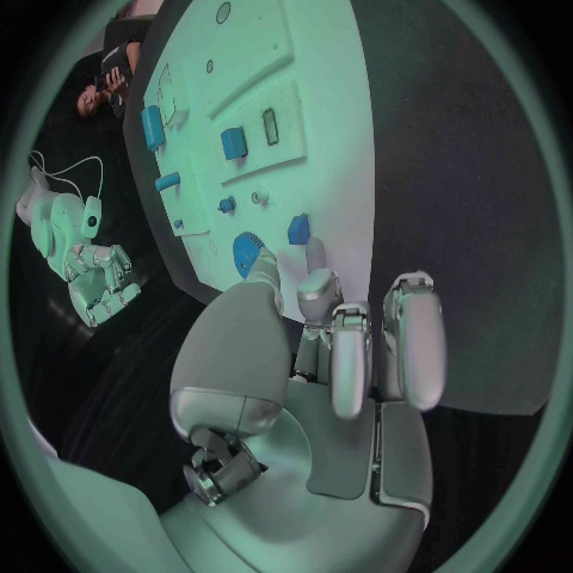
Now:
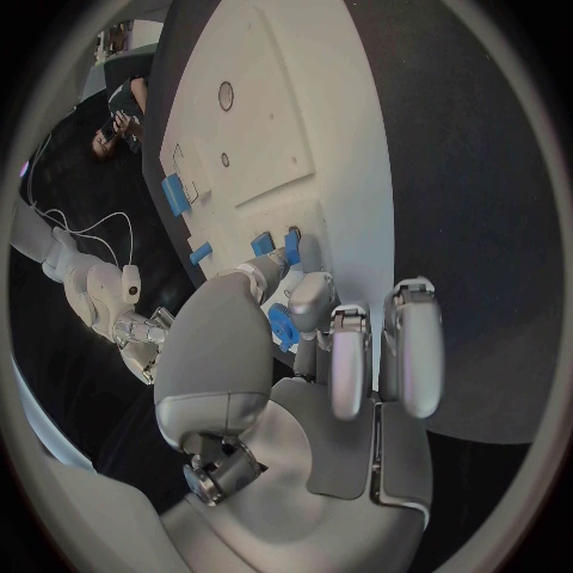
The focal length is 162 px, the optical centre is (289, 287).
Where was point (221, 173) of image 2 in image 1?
[203, 83]
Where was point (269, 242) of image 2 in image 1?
[240, 135]
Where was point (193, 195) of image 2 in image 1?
[171, 112]
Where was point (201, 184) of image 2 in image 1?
[180, 102]
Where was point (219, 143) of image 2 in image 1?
[207, 54]
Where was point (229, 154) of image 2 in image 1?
[214, 60]
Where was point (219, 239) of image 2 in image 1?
[188, 165]
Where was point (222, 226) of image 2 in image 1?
[194, 148]
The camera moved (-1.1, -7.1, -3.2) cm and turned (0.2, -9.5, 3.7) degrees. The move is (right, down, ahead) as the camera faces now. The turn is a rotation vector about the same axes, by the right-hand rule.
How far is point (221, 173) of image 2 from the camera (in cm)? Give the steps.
In image 1: (203, 83)
Lens distortion: too large to triangulate
Estimated depth ≈ 15.3 cm
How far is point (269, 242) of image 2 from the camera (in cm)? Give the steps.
In image 1: (240, 135)
Lens distortion: too large to triangulate
Estimated depth ≈ 15.6 cm
